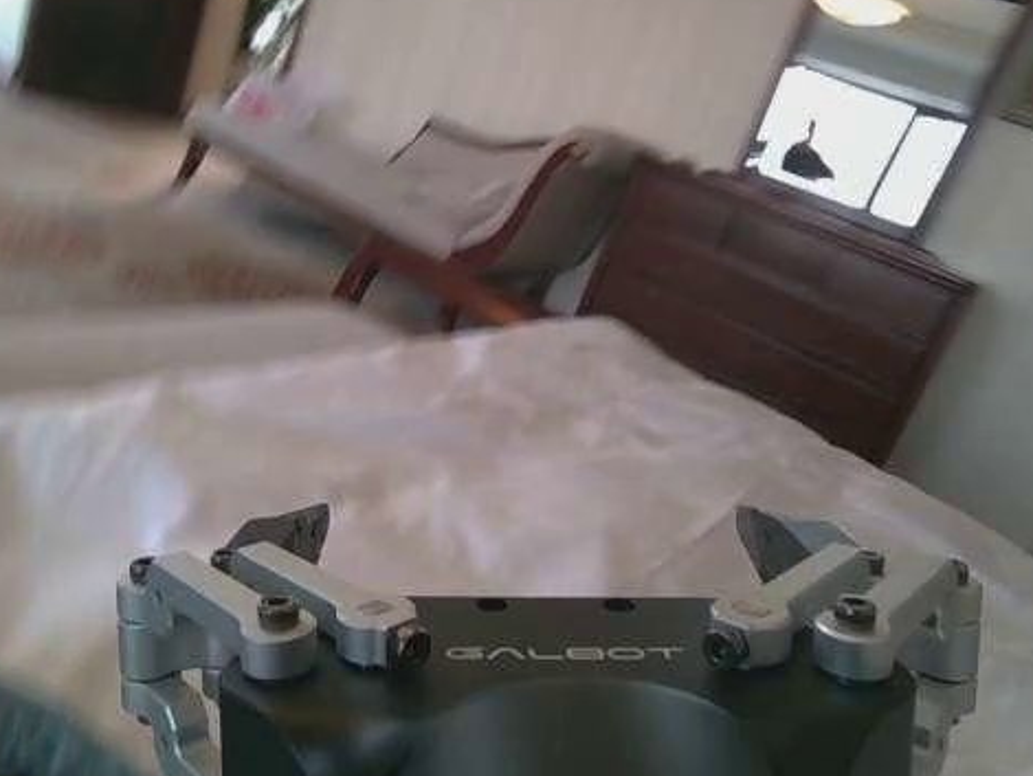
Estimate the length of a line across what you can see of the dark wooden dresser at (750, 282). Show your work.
True size ≈ 112.6 cm
Edges: (620, 218), (931, 373)
Size in the image = √((931 - 620)² + (373 - 218)²) = 347 px
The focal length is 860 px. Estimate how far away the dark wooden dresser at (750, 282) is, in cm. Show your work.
Depth = focal length · true size / size in the image = 860 · 112.6 / 347 = 279.1 cm
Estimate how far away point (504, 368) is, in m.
1.139
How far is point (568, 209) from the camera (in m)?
3.145
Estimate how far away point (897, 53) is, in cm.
298.8
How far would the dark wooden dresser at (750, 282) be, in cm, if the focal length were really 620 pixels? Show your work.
Depth = focal length · true size / size in the image = 620 · 112.6 / 347 = 201.2 cm
